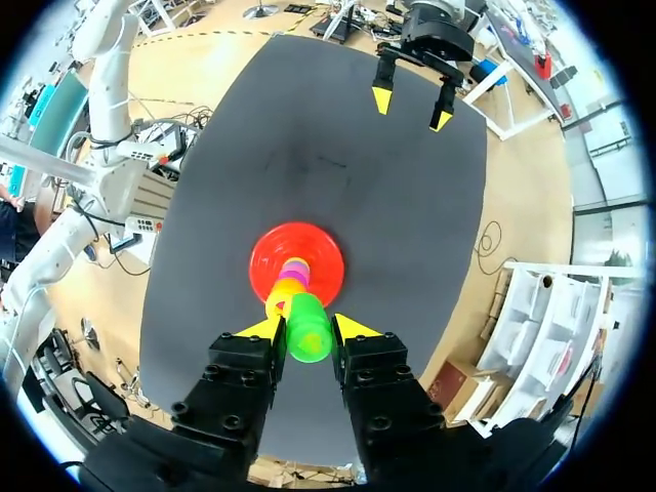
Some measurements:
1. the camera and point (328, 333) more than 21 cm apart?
nope
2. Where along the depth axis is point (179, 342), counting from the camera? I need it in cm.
40.1 cm
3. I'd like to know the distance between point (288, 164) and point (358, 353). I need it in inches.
15.2 in
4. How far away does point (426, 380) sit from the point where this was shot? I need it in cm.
117.2 cm
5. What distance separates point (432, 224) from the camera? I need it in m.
0.401 m
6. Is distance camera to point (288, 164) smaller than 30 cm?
nope
